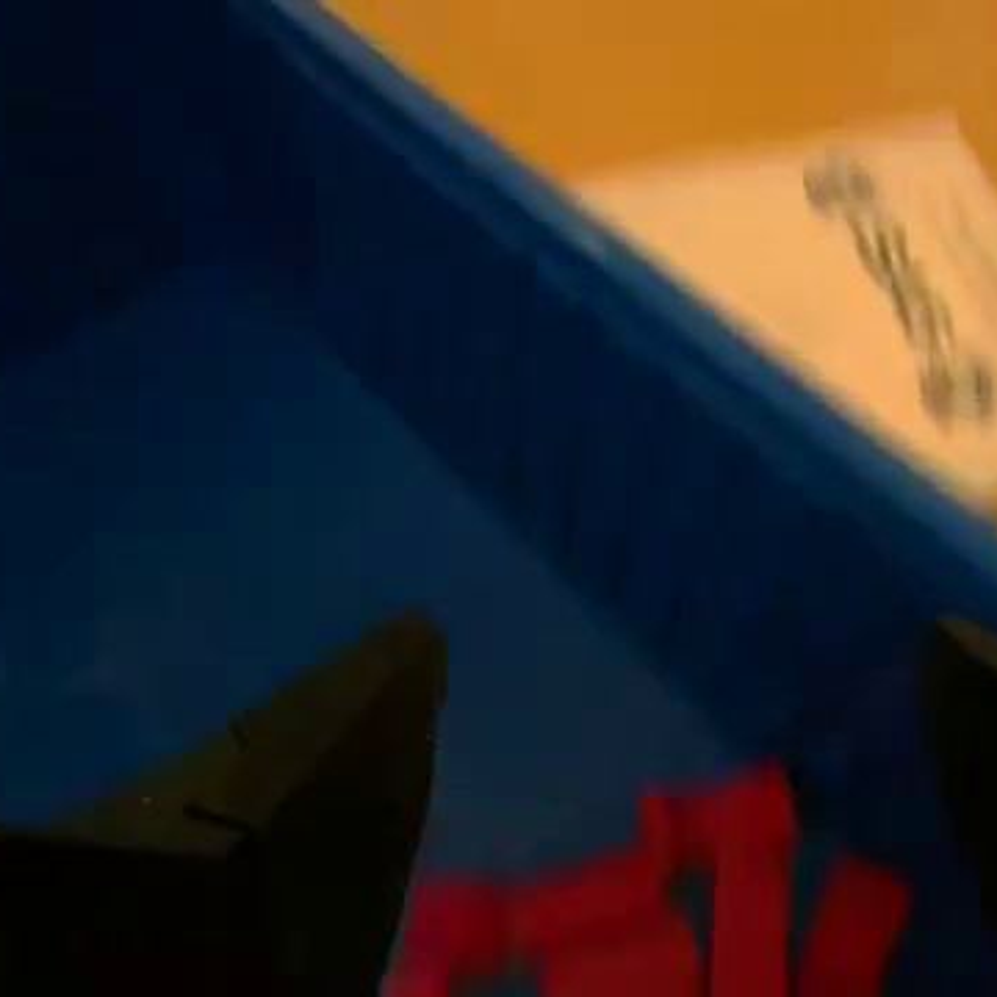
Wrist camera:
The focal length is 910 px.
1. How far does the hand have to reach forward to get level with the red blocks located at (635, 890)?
180 millimeters
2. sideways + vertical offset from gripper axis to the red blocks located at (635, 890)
8 millimeters right, 209 millimeters down
